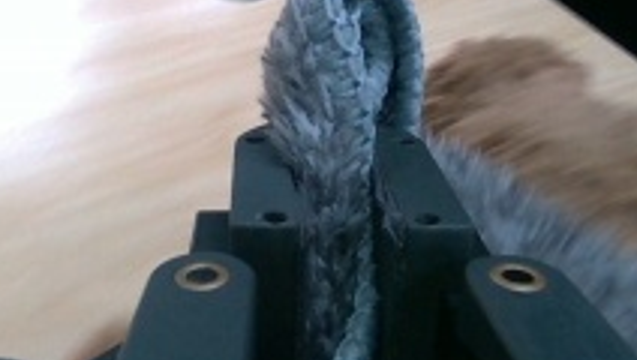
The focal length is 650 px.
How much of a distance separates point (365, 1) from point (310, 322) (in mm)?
55

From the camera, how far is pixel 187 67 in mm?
379

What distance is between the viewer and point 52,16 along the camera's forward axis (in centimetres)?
38.0

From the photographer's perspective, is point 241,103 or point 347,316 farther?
point 241,103

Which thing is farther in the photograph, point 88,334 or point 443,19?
point 443,19

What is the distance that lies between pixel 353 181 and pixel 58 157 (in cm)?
24.8

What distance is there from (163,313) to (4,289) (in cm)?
21.7

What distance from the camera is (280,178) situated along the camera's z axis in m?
0.097

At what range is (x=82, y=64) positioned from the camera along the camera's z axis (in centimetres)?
35.7

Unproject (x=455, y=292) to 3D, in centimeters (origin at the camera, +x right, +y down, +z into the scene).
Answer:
(1.7, 1.4, 8.3)

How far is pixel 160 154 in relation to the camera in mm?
327

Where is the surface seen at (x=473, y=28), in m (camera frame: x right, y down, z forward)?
(0.115, -0.113, 0.495)

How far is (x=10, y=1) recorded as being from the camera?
378mm

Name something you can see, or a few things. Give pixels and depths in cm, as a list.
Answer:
- grey cloth [338, 40]: 10.1 cm

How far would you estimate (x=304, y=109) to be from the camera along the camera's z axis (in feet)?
0.333

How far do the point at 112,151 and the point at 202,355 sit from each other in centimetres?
27.3

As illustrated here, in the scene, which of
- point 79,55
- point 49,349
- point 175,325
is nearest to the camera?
point 175,325

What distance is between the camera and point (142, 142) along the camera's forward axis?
32.9cm
